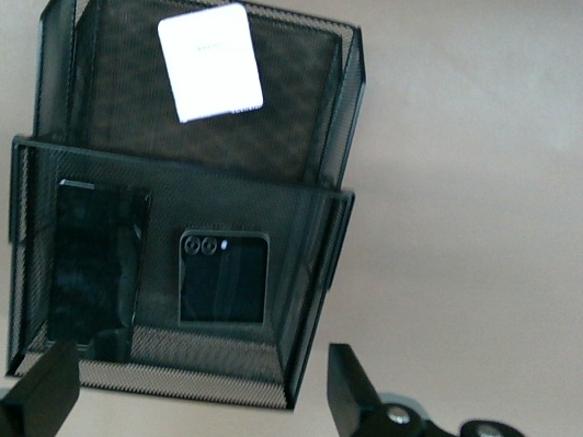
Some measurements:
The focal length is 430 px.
Input: Is the small black phone at (224,263) on the gripper's line, within 3 cm?
(1) No (2) Yes
Output: 2
Input: How far back from the lens is the small black phone at (224,263)?
(1) 34 cm (2) 18 cm (3) 119 cm (4) 63 cm
Output: 1
